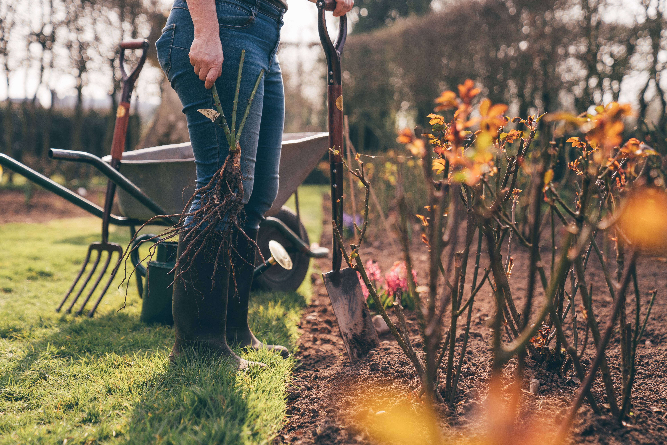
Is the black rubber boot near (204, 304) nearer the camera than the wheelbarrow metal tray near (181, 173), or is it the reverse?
the black rubber boot

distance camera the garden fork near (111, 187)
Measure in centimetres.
approximately 176.6cm

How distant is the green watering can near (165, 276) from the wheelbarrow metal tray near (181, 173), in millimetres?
approximately 426mm

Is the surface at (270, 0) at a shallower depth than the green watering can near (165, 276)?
yes

